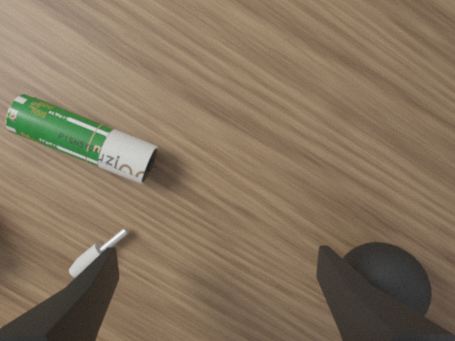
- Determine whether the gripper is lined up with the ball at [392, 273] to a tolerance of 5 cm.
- No.
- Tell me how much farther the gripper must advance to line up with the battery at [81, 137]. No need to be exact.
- 3 cm.
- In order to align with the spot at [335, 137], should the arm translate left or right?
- Right.
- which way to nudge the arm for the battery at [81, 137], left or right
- Left.
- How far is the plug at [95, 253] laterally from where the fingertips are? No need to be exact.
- 6 cm left.
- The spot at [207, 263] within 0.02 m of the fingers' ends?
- No.
